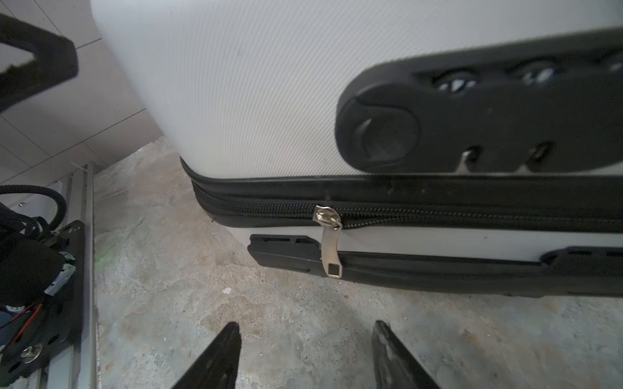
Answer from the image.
The distance separating point (155, 309) and the black lock located at (472, 111) is roughly 0.286 m.
From the lens, the black lock located at (472, 111) is about 0.059 m away.
In camera coordinates, point (425, 347) has a depth of 0.156 m.
Comparing point (155, 309) and point (420, 296), the smaller distance from the camera belongs to point (420, 296).
As for point (219, 320) and point (204, 172), the farther away is point (219, 320).
